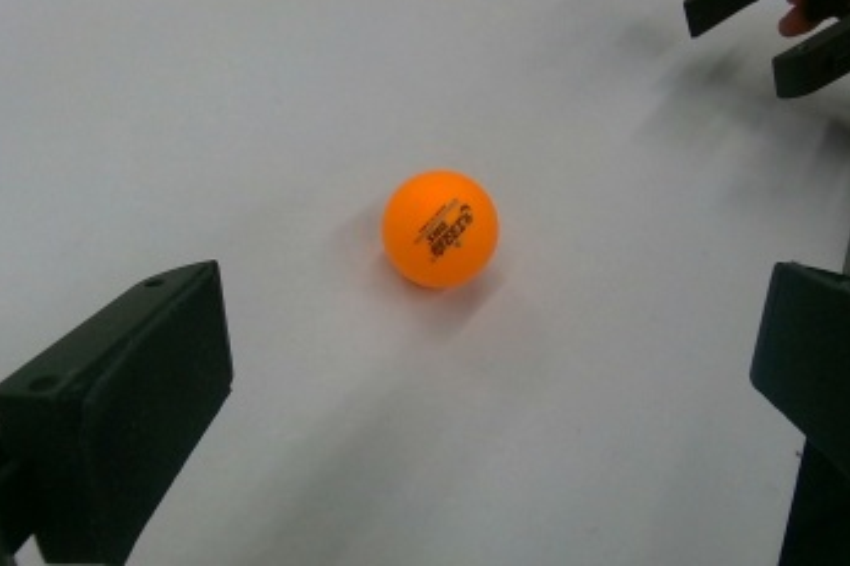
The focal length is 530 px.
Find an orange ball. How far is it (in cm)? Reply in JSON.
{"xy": [439, 216], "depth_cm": 16.6}
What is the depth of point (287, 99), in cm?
23.9
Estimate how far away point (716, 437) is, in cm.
18.3
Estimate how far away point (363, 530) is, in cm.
14.4
